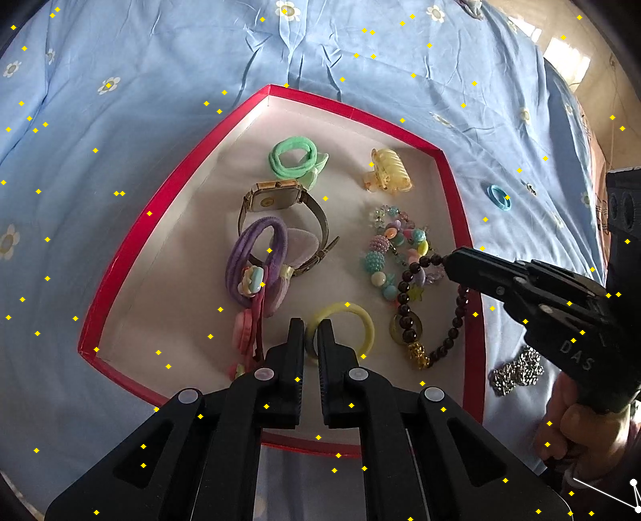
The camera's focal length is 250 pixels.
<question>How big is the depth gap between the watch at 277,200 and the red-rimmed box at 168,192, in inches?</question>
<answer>1.2 inches</answer>
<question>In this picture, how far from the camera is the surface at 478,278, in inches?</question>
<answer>4.4 inches</answer>
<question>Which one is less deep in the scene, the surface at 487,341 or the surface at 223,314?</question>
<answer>The surface at 223,314</answer>
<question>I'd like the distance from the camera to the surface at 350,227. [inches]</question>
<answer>6.8 inches</answer>
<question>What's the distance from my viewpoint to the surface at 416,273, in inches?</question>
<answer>6.0 inches</answer>
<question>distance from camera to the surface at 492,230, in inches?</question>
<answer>8.7 inches</answer>
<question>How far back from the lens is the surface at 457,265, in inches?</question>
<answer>4.9 inches</answer>
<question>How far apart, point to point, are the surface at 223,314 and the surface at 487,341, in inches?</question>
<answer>7.4 inches</answer>
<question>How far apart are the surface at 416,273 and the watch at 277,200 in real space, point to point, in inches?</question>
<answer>4.1 inches</answer>
